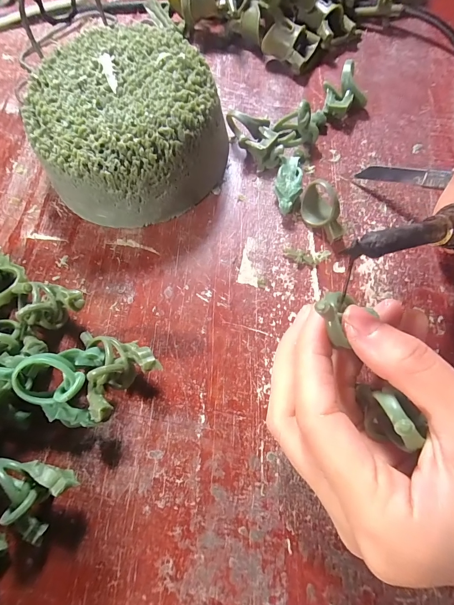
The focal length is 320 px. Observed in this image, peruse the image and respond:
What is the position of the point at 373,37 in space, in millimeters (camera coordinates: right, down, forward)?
(107, -194, 231)

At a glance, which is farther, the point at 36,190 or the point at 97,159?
the point at 36,190

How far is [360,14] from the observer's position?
0.226m

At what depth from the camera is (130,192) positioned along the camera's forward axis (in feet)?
0.539

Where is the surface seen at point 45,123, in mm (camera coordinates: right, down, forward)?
(-92, -91, 160)

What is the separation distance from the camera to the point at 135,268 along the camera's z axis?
0.590 feet

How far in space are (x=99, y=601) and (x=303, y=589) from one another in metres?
0.086

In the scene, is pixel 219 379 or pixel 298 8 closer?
pixel 219 379

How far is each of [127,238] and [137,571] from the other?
0.535 ft

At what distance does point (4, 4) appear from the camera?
0.823ft

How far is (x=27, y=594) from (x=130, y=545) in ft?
0.152

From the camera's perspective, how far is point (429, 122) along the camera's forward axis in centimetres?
20.5

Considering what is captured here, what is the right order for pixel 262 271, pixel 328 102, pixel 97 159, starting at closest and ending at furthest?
pixel 97 159 < pixel 262 271 < pixel 328 102

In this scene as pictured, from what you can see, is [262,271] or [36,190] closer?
[262,271]

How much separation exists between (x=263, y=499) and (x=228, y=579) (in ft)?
0.110

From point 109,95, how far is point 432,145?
0.193 metres

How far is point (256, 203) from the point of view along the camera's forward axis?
0.191m

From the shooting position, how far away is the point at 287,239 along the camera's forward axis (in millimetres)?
182

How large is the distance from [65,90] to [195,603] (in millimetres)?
247

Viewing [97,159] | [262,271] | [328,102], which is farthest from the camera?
[328,102]

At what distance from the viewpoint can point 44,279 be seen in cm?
18.0

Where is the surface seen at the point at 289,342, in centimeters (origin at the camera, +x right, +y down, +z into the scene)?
(2.6, 1.6, 12.9)

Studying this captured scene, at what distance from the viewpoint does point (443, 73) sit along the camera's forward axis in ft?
0.714
